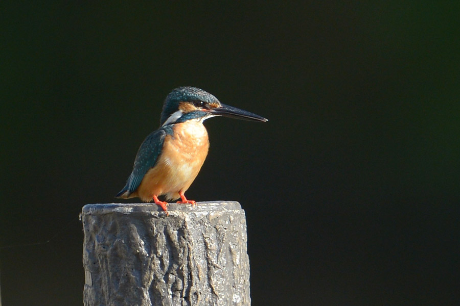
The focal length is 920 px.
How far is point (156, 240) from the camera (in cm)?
49.4
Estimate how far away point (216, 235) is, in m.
0.50
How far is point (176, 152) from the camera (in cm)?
61.5
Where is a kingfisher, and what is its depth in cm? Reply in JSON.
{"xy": [177, 147], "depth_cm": 61.6}
